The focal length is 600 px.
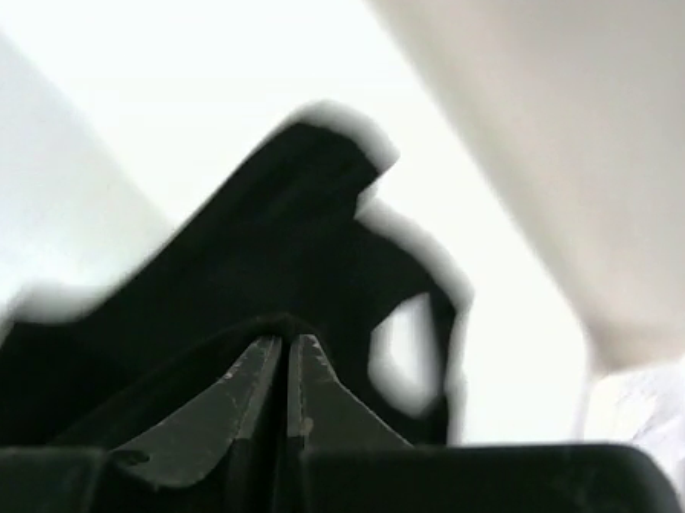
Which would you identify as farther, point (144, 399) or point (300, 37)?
point (300, 37)

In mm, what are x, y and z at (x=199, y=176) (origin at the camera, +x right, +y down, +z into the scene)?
(-80, -45, 332)

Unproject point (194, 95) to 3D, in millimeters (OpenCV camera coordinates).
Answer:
(-83, -91, 334)

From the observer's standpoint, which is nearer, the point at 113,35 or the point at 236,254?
the point at 113,35

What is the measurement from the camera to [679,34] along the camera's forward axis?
0.40 metres

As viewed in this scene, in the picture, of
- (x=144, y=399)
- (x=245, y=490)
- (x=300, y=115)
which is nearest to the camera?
(x=245, y=490)

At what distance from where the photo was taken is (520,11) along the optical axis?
42.7cm

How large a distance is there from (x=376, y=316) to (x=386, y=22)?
0.23 metres

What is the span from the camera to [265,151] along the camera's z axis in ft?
1.20

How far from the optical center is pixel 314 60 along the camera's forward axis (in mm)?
410

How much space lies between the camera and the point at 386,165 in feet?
1.51

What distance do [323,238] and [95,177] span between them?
0.519 ft

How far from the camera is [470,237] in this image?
1.809 feet

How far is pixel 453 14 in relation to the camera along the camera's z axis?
448 mm

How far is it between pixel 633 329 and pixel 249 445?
722mm

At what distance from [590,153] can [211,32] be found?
330mm

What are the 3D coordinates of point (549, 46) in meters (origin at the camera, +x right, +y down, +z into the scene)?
(0.148, -0.151, 0.442)

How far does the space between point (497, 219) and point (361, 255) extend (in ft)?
0.72

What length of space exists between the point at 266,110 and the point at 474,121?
22.1cm

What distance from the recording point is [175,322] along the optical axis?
307mm

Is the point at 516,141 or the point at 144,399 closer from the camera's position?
the point at 144,399

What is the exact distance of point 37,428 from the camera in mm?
249

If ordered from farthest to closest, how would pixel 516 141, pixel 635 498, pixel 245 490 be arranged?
pixel 516 141 → pixel 245 490 → pixel 635 498
